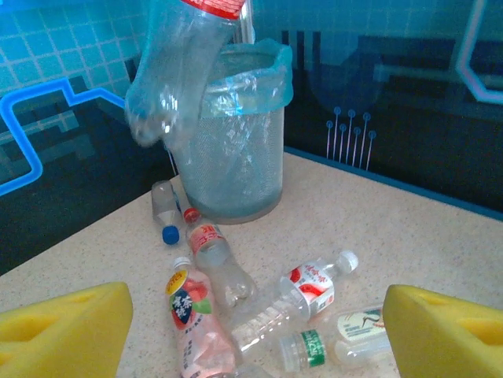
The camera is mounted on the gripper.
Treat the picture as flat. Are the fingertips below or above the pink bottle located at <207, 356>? The fingertips appear above the pink bottle located at <207, 356> in the picture.
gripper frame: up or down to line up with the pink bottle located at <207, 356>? To aim directly at the pink bottle located at <207, 356>, the end effector must shift, in its own frame, down.
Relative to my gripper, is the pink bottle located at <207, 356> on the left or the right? With the gripper as reference, the pink bottle located at <207, 356> sits to the left.
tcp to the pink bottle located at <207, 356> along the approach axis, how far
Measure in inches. Along the gripper's pointing direction, the pink bottle located at <207, 356> lies ahead of the fingertips by 6.1 in.
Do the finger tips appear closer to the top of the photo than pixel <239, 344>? Yes.
